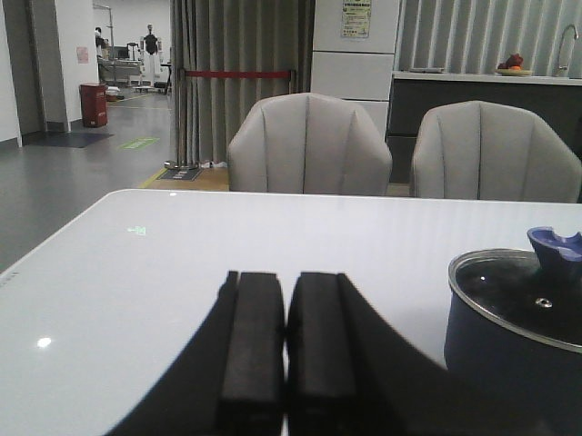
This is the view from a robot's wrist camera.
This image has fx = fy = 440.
Input: Could you tell me how far apart the spot at pixel x=46, y=408 and the spot at pixel x=193, y=316 really are?
[a] 30.1 cm
[b] 15.8 cm
[c] 4.3 cm
[d] 8.2 cm
Output: [b]
Input: Please compute the straight-line distance between the spot at pixel x=512, y=205 and the spot at pixel x=520, y=380.
[a] 64.1 cm
[b] 196.0 cm
[c] 342.7 cm
[d] 112.1 cm
Output: [a]
Input: Can you tell if the spot at pixel x=492, y=150 is more than 300 cm away from the camera?
[a] Yes
[b] No
Output: [b]
Input: Checking: how far is the spot at pixel x=433, y=274 from my camera right now?
[a] 100.4 cm
[b] 58.8 cm
Output: [b]
